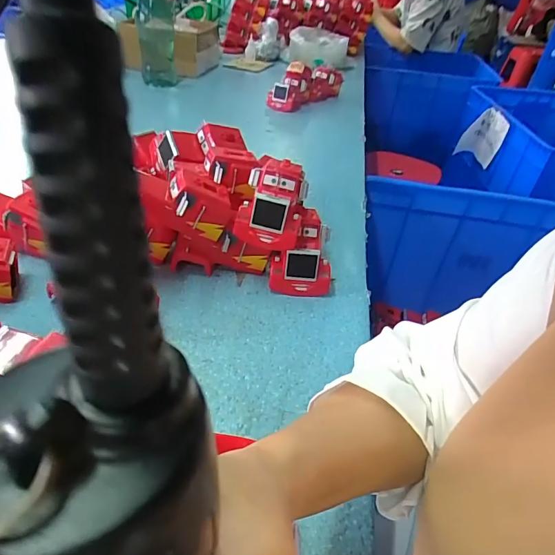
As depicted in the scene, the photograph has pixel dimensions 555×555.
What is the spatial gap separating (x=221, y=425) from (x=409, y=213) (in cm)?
65.5

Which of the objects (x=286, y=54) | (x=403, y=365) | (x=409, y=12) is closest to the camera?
(x=403, y=365)

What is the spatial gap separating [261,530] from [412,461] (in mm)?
158

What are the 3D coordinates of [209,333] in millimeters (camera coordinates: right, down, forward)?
(-75, 62, 452)

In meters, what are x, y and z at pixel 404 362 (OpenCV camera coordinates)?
(0.086, 0.058, 0.283)

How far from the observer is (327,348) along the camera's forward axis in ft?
1.47

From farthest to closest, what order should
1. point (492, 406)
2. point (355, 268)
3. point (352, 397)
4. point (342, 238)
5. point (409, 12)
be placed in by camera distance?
1. point (409, 12)
2. point (342, 238)
3. point (355, 268)
4. point (352, 397)
5. point (492, 406)

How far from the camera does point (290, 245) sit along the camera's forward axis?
0.49 meters

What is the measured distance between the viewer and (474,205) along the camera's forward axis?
0.85m

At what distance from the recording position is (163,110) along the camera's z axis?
3.756ft

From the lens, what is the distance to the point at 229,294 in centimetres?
50.3

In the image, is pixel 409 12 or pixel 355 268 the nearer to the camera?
pixel 355 268

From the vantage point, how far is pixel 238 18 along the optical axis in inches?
60.26

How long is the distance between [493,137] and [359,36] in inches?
27.00

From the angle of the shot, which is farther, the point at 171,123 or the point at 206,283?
the point at 171,123

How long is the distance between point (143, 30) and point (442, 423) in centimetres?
118.8

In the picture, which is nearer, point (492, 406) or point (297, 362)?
point (492, 406)

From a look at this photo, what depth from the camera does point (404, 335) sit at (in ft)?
0.98

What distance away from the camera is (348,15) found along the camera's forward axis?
1602 mm

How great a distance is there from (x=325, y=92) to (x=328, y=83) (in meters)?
0.02

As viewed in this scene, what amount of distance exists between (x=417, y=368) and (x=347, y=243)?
360 millimetres

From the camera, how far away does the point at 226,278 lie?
52.4cm

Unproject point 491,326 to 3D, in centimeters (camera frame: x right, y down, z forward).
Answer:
(11.8, 2.8, 23.5)
